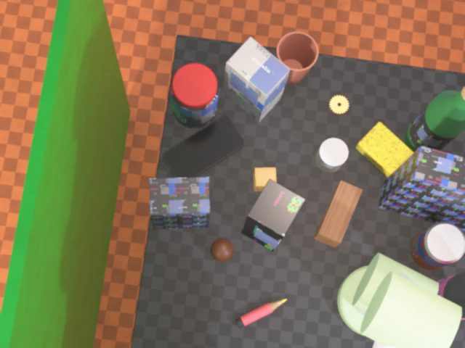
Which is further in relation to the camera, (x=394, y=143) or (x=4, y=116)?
(x=4, y=116)

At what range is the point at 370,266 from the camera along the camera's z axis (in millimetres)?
1408

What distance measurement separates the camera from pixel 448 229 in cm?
149.6

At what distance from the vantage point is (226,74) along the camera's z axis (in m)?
1.537

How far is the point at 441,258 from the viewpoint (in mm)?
1484

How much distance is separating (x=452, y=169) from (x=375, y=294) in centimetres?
26.4

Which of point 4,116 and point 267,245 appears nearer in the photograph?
point 267,245

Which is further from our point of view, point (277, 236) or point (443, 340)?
point (277, 236)

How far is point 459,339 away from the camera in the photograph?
156.4 centimetres

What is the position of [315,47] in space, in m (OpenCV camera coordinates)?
(0.153, -0.233, 1.561)

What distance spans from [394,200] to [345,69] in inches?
11.88

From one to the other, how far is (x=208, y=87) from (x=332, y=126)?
283 millimetres

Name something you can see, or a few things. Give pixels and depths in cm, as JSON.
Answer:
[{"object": "marker", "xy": [258, 313], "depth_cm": 154.0}, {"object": "sponge", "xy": [383, 149], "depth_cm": 159.8}]

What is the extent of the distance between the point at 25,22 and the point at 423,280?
1.417 m

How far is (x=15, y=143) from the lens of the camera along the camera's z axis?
2.243m

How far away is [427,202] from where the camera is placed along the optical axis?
4.835 ft

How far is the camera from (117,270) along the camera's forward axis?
85.96 inches

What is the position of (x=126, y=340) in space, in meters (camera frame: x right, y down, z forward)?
(-0.269, 0.421, 2.146)
